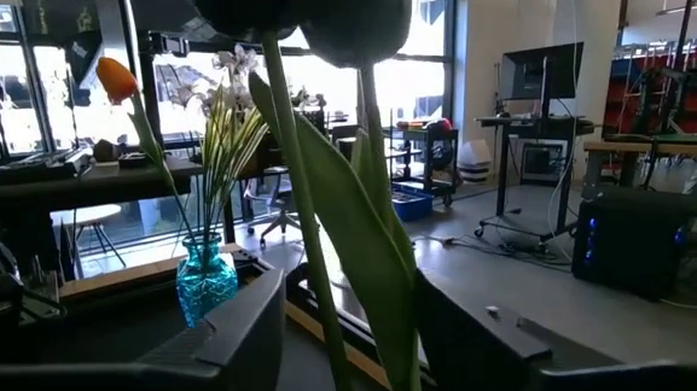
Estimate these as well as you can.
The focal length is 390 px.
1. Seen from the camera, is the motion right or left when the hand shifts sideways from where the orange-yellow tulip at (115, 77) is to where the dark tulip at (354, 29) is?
right
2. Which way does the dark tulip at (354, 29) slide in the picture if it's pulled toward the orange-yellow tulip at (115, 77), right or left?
left
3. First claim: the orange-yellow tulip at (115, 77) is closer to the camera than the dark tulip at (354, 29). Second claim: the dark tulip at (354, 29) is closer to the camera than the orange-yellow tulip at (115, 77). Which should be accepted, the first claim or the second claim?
the second claim
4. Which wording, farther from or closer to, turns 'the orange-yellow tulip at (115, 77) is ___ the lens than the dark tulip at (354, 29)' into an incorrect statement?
closer to
